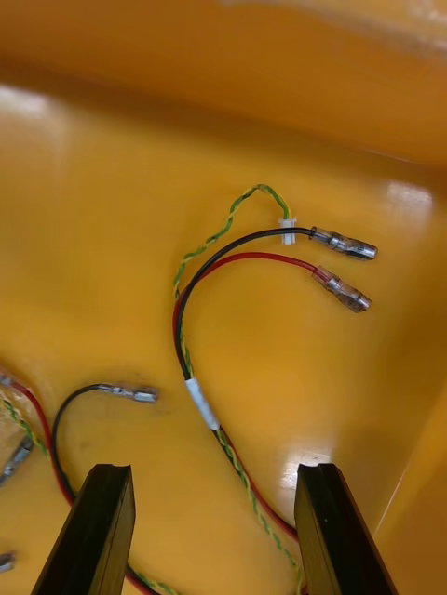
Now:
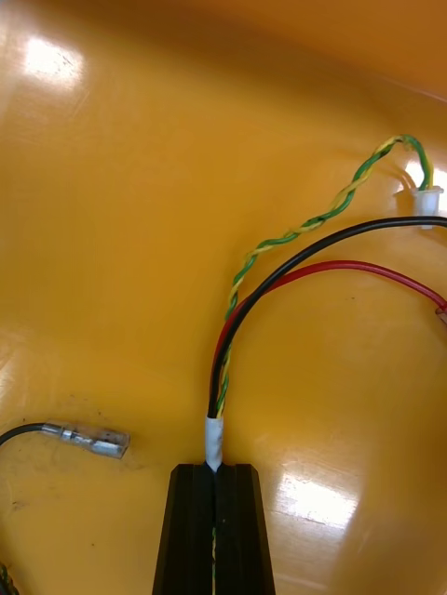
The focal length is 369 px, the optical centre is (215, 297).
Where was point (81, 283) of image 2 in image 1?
[119, 284]
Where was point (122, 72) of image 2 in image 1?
[137, 145]
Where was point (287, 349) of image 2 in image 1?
[263, 319]
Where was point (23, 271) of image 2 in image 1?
[79, 279]
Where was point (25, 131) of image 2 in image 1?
[76, 187]
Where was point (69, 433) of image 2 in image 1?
[118, 389]
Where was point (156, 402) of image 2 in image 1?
[176, 363]
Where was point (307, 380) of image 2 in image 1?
[280, 340]
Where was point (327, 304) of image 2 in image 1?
[288, 286]
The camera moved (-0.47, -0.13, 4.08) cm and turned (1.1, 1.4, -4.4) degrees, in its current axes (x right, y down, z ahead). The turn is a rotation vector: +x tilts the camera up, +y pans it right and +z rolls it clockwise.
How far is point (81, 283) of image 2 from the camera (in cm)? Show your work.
In image 1: (119, 284)
Lens distortion: small
With the camera's turn undone = (119, 284) rotated by (-1.1, -1.4, 4.4) degrees = (110, 283)
Disparity in x = 110 - 81 = 29 px
Pixels from centre = 110 - 215 = -105 px
Depth = (focal length * move right - pixels from centre * move ahead) / disparity = (369 * (-0.47) - (-105) * 4.08) / 29 = (-173.43 - (-428.4)) / 29 = 254.97 / 29 = 8.8 cm
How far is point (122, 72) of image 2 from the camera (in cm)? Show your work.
In image 1: (137, 145)
Lens distortion: small
With the camera's turn undone = (137, 145) rotated by (-1.1, -1.4, 4.4) degrees = (140, 147)
Disparity in y = 147 - 72 = 75 px
Pixels from centre = 147 - 297 = -150 px
Depth = (focal length * move down - pixels from centre * move ahead) / disparity = (369 * (-0.13) - (-150) * 4.08) / 75 = (-47.97 - (-612)) / 75 = 564.03 / 75 = 7.5 cm
